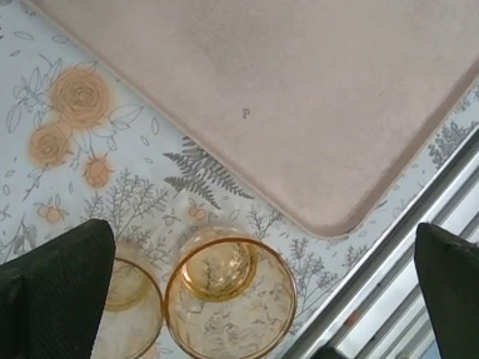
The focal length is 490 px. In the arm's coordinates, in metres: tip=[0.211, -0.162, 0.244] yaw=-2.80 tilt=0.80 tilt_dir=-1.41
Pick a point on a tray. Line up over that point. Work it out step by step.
Tray: at (305, 15)
Spot straight below the gripper: (209, 167)
Error right in the picture ≈ 0.075 m
Error up in the picture ≈ 0.118 m
Picture right, in the arm's axes = (cos(yaw), sin(yaw)) = (cos(-2.80), sin(-2.80)) = (-0.942, -0.335)
Picture up, in the arm's axes = (-sin(yaw), cos(yaw)) = (0.335, -0.942)
Move = error right × picture right + error up × picture up = 0.075 × (-0.942, -0.335) + 0.118 × (0.335, -0.942) = (-0.031, -0.136) m
New position = tip + move = (0.211, -0.162) + (-0.031, -0.136) = (0.180, -0.298) m
Distance to move = √((-0.031)² + (-0.136)²) = 0.139 m
Lined up to begin with (within 0.02 m)? 0.139 ≥ 0.02, so no
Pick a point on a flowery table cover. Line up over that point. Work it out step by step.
Flowery table cover: at (3, 140)
Spot straight below the gripper: (209, 167)
Error right in the picture ≈ -0.149 m
Error up in the picture ≈ 0.022 m
Picture right, in the arm's axes = (cos(yaw), sin(yaw)) = (cos(-2.80), sin(-2.80)) = (-0.942, -0.335)
Picture up, in the arm's axes = (-sin(yaw), cos(yaw)) = (0.335, -0.942)
Move = error right × picture right + error up × picture up = -0.149 × (-0.942, -0.335) + 0.022 × (0.335, -0.942) = (0.148, 0.029) m
New position = tip + move = (0.211, -0.162) + (0.148, 0.029) = (0.359, -0.133) m
Distance to move = √(0.148² + 0.029²) = 0.151 m
Lined up to begin with (within 0.02 m)? 0.151 ≥ 0.02, so no
